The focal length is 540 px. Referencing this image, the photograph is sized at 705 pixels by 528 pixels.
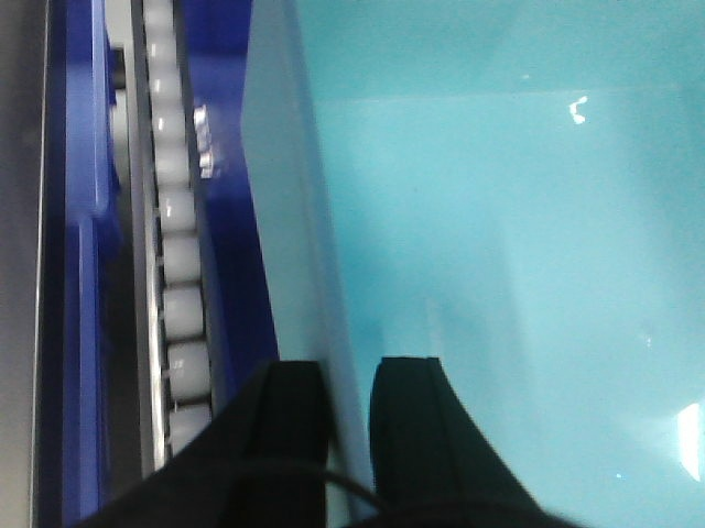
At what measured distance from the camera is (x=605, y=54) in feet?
0.77

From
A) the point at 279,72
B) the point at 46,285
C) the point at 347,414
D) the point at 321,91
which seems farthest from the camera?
the point at 46,285

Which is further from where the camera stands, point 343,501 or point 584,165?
point 584,165

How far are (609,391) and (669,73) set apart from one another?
0.499ft

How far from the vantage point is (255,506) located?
0.07 metres

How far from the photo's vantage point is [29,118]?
30.5 centimetres

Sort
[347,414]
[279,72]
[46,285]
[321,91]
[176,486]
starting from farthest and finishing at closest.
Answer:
[46,285] > [321,91] > [279,72] > [347,414] > [176,486]

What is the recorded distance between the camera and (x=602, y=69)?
0.24 meters

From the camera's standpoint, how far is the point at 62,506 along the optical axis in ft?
0.84

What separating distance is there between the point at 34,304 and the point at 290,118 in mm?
202

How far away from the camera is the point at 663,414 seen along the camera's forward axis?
0.726ft

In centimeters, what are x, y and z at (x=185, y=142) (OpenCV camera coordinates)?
(-10.6, -6.7, 37.7)

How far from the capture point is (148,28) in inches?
16.17

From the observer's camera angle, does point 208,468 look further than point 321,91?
No

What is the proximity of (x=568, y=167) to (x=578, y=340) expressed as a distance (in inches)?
2.90

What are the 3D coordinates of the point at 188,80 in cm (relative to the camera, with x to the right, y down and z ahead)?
(-10.9, -11.6, 39.8)

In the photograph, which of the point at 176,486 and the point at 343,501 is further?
the point at 343,501

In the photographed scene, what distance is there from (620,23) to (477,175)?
0.09 metres

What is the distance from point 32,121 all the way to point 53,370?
138 mm

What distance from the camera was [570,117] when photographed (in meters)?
0.24

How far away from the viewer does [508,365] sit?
21.0cm

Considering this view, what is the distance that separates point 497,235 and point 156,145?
0.25 metres

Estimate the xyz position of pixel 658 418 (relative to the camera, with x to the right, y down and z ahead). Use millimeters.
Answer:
(128, 72, 220)
